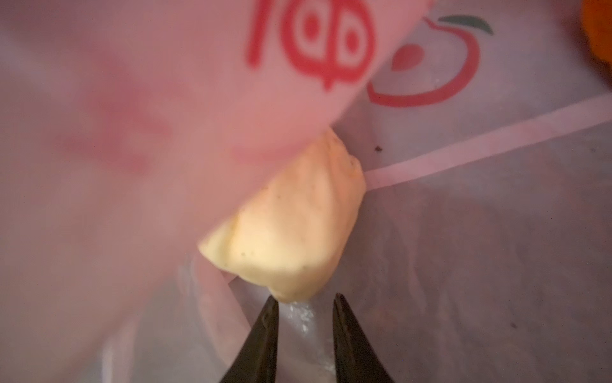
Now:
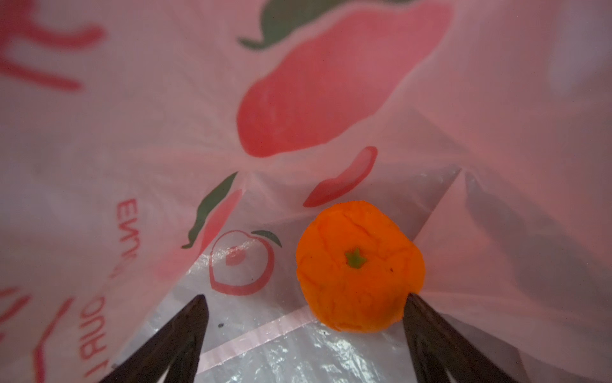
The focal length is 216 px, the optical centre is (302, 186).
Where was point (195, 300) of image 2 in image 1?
on the gripper
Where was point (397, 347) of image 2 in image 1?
out of view
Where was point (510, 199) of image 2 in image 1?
out of view
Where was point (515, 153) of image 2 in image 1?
out of view
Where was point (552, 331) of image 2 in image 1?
out of view
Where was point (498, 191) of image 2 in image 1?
out of view
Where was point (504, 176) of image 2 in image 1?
out of view
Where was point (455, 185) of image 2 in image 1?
out of view
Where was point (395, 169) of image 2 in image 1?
out of view
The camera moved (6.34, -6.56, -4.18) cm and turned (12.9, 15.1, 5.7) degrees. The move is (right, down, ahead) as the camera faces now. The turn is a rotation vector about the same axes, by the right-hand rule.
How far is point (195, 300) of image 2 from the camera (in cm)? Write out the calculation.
Match in image 1: it moves with the camera, so can't triangulate
Depth by eye ≈ 8.8 cm
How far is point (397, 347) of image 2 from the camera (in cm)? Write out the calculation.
Match in image 1: out of view, so can't triangulate
Depth by eye ≈ 12.8 cm
